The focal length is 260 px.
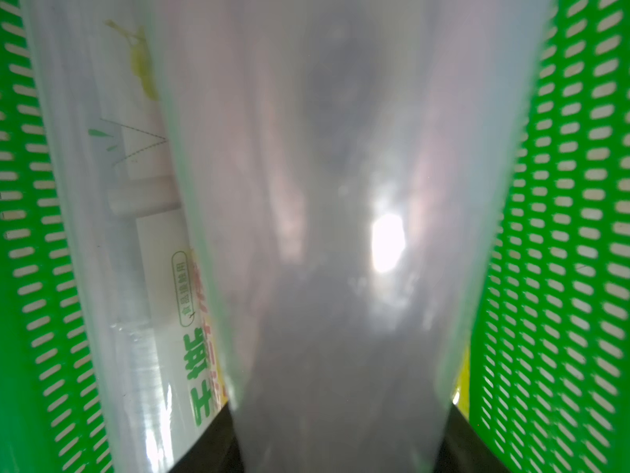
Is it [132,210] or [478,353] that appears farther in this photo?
[478,353]

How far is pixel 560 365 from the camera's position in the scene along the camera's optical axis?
116mm

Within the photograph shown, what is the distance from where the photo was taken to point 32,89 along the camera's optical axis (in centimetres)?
9.3

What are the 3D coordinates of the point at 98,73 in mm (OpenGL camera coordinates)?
(-71, 50, -91)

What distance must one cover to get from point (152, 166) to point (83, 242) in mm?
36

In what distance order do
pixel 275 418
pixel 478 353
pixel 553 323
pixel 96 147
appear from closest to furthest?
pixel 275 418, pixel 96 147, pixel 553 323, pixel 478 353

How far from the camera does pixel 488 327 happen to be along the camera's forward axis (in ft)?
0.51

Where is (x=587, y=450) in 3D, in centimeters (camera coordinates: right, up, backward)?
(11.8, -8.7, -10.8)

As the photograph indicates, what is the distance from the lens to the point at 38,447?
0.11 m

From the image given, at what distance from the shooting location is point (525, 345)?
132mm

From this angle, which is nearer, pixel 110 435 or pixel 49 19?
pixel 49 19

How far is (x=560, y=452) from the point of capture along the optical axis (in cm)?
12.0

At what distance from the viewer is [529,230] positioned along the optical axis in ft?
0.41

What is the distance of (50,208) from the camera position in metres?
0.10

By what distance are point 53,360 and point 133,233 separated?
0.183ft

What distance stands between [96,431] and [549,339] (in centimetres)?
20.7

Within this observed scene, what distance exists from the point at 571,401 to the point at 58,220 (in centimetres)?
22.2

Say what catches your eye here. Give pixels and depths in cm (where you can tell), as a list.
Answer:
- clear roll [341,245]
- green-printed roll [150,245]: 10.6 cm
